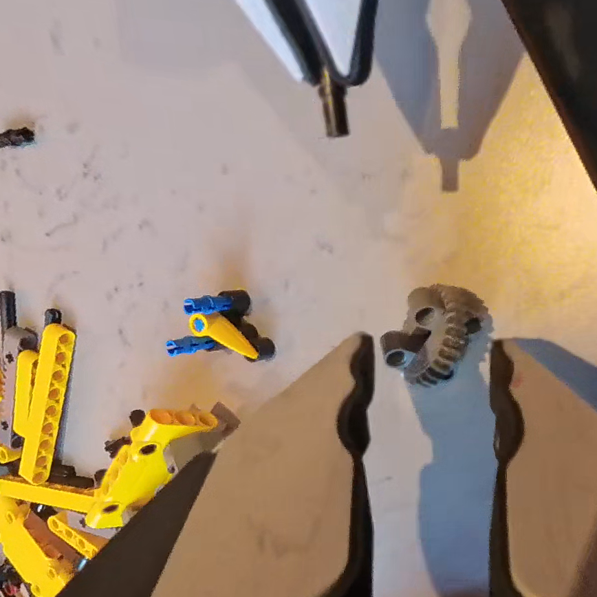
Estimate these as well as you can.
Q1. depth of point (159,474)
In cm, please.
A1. Somewhere near 20.4 centimetres.

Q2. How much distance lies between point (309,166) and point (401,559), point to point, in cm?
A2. Roughly 13.1 centimetres.

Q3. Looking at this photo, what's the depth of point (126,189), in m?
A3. I'd say 0.228 metres.

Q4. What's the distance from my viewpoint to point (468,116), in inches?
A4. It's 6.0 inches away.

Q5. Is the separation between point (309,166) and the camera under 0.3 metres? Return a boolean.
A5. True

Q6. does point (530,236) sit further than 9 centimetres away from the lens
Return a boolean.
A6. True

